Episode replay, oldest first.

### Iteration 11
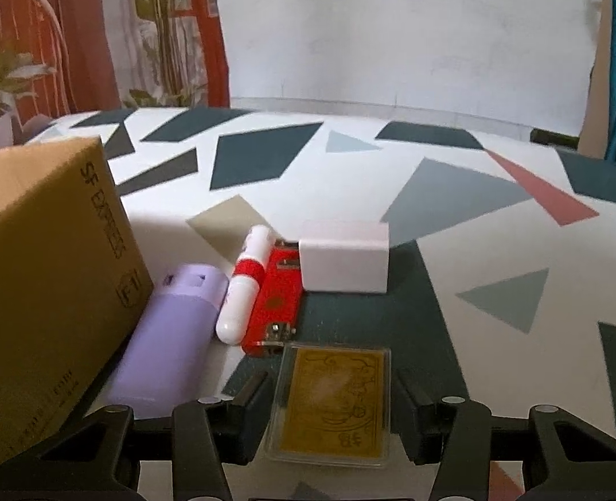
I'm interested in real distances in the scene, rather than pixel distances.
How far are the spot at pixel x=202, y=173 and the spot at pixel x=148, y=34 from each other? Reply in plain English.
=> About 62.7 centimeters apart.
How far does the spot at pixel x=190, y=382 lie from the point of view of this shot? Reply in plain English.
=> Looks like 18.2 centimeters.
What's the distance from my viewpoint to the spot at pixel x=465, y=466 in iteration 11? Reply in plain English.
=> The depth is 6.4 centimeters.
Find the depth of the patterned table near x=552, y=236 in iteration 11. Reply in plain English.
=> About 26.9 centimeters.

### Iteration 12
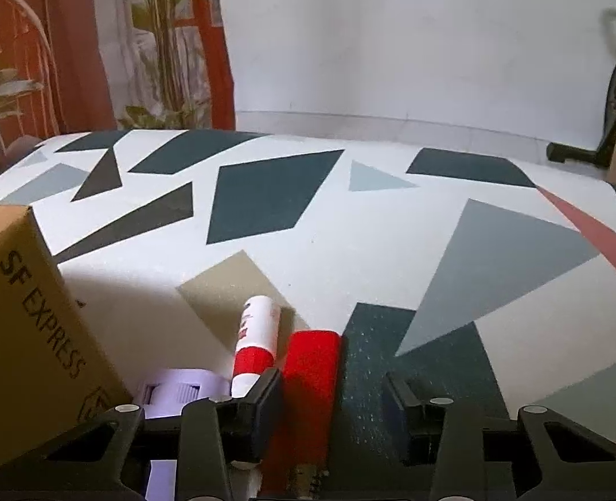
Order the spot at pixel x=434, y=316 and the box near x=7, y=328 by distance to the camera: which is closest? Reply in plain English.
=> The box near x=7, y=328, it seems.
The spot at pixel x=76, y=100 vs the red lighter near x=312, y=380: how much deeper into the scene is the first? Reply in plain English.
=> Close to 45.2 centimeters.

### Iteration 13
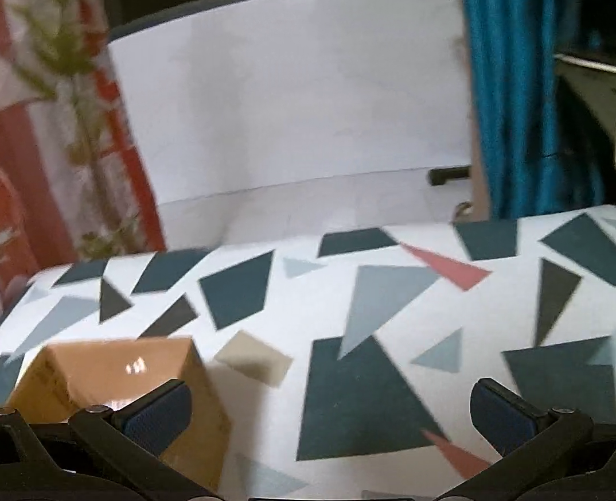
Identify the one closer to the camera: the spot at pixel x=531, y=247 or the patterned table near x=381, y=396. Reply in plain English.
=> Closer: the patterned table near x=381, y=396
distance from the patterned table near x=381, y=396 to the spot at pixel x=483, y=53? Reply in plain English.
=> That's roughly 42.4 centimeters.
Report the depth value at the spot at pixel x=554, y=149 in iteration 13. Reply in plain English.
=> Approximately 48.6 centimeters.
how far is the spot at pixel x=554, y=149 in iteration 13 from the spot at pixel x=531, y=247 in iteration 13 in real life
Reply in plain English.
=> 13.7 centimeters
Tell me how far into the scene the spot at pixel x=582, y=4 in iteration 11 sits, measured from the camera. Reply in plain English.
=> 135.5 centimeters, roughly.
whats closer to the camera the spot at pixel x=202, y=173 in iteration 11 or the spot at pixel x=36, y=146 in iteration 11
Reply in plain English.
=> I'd say the spot at pixel x=36, y=146 in iteration 11.
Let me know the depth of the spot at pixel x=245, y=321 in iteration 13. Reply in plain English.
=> It's 47.4 centimeters away.
